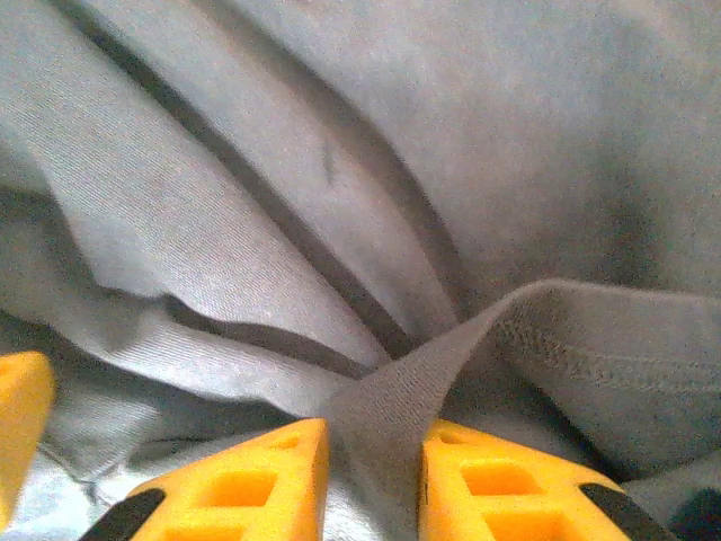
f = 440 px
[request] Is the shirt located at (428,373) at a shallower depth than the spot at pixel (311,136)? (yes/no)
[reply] yes
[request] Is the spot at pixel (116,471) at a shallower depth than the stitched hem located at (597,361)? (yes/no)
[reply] no
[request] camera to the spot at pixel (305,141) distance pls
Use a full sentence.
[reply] From the lens, the spot at pixel (305,141) is about 11 cm away.
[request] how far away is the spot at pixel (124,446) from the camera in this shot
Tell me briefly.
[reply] The depth of the spot at pixel (124,446) is 12 cm.
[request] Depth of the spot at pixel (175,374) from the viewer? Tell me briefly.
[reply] The spot at pixel (175,374) sits 12 cm from the camera.
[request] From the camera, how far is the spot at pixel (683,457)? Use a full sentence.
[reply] The scene depth at the spot at pixel (683,457) is 10 cm.
